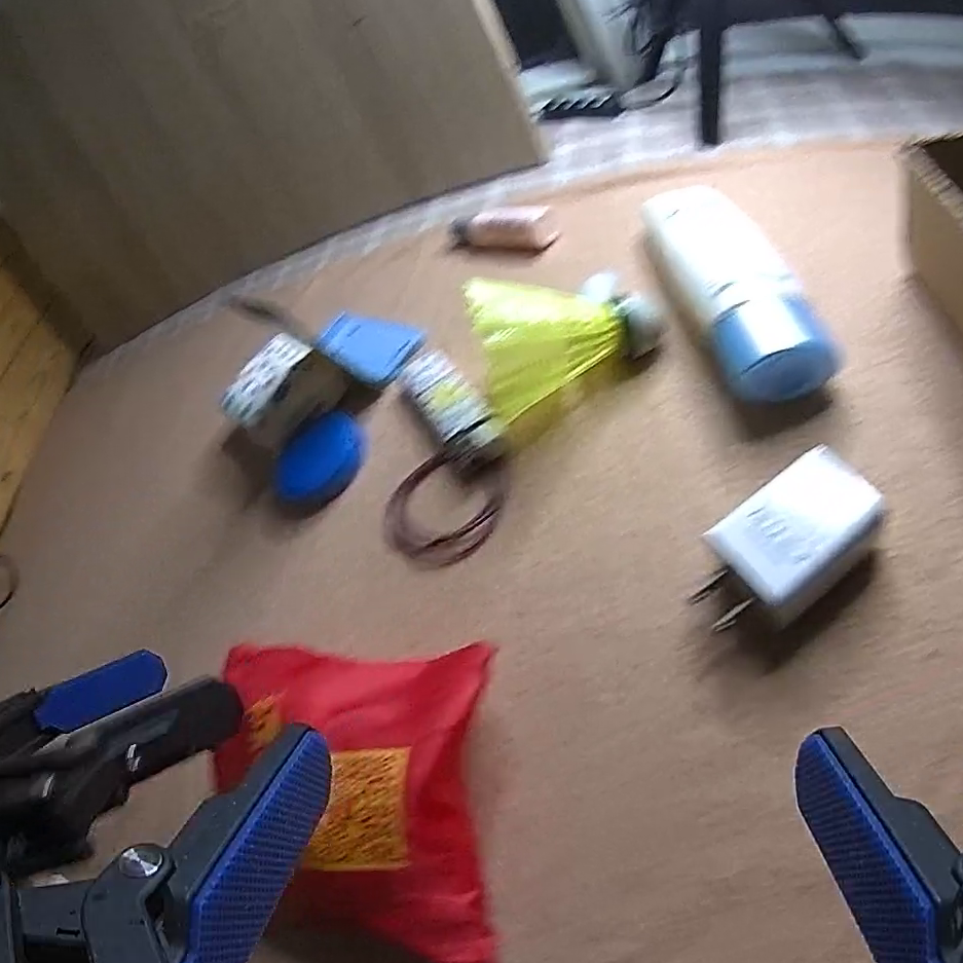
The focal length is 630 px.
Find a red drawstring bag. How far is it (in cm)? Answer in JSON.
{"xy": [389, 861], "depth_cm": 15.8}
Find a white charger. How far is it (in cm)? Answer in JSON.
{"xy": [811, 523], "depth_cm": 17.8}
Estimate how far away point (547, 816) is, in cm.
19.0
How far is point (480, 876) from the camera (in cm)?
17.2
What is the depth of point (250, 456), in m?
0.336
